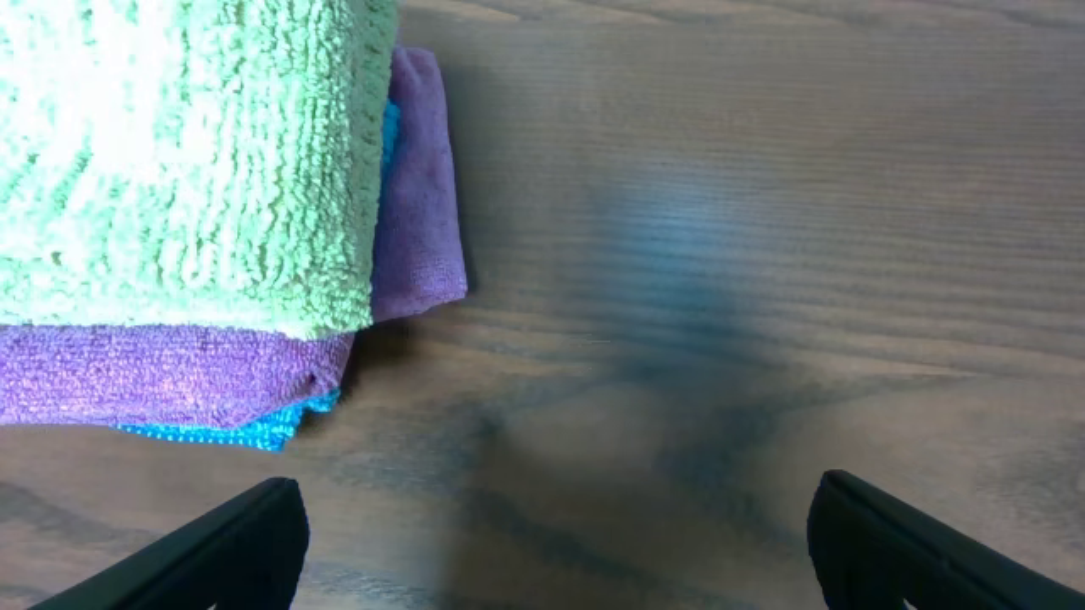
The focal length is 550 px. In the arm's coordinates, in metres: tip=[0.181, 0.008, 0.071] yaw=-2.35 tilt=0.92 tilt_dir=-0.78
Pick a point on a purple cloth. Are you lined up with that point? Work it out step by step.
Purple cloth: pixel (107, 375)
Going straight down, the gripper lands at: (544, 535)
Error right in the picture: about -0.097 m
Error up in the picture: about 0.027 m
Picture right, in the arm's axes = (cos(yaw), sin(yaw)) = (cos(-2.35), sin(-2.35)) = (-0.703, -0.711)
Picture up, in the arm's axes = (-sin(yaw), cos(yaw)) = (0.711, -0.703)
Move = error right * picture right + error up * picture up = -0.097 * (-0.703, -0.711) + 0.027 * (0.711, -0.703) = (0.087, 0.050) m
Goal = tip + move = (0.181, 0.008) + (0.087, 0.050) = (0.268, 0.058) m
Length of the move = sqrt(0.087^2 + 0.050^2) = 0.100 m
Lined up (within 0.02 m)? 0.100 >= 0.02, so no
